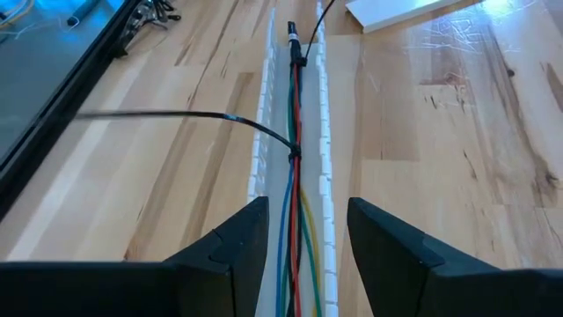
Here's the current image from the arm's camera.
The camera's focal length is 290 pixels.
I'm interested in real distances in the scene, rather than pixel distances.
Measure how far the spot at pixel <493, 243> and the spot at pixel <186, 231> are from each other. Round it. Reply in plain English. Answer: The distance is about 22 centimetres.
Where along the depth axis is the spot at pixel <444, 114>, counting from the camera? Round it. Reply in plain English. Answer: About 24 centimetres.
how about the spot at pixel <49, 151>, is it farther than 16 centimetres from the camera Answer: yep
